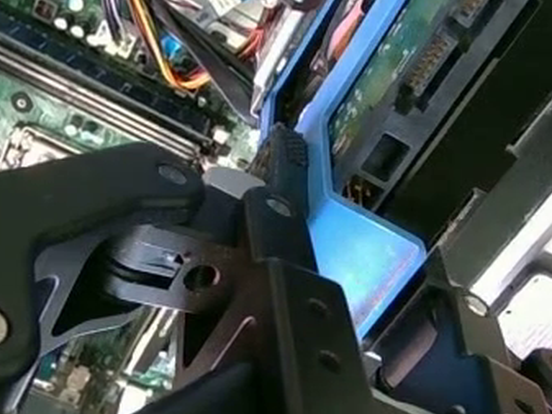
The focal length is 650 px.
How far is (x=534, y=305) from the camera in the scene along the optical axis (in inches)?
17.29

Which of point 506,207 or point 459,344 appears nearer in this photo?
point 459,344

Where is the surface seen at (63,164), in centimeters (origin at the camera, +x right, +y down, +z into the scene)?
(-3.2, -0.6, 9.7)

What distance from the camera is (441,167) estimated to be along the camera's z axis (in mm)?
138

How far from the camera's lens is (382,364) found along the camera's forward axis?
12.8cm

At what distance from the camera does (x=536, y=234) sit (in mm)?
428

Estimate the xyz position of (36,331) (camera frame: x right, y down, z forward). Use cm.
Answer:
(-2.6, 1.4, 7.0)

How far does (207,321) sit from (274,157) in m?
0.049

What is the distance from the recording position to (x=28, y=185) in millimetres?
90

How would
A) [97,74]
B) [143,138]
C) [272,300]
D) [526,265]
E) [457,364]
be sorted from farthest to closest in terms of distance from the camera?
[526,265], [143,138], [97,74], [457,364], [272,300]

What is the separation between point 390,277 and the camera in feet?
0.438

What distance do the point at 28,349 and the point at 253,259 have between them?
39 mm

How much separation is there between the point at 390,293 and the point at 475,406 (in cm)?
4.3

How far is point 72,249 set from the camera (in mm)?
89

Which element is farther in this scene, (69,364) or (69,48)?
(69,364)

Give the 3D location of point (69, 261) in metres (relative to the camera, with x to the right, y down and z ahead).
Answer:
(-0.028, 0.008, 0.090)

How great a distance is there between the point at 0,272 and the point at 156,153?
0.043 m

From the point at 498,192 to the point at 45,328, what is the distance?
170 mm

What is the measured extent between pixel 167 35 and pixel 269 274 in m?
0.246

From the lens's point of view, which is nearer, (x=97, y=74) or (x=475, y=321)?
(x=475, y=321)

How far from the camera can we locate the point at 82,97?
359 millimetres

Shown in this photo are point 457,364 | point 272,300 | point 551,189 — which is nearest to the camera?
point 272,300

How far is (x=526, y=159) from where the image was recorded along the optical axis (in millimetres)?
215
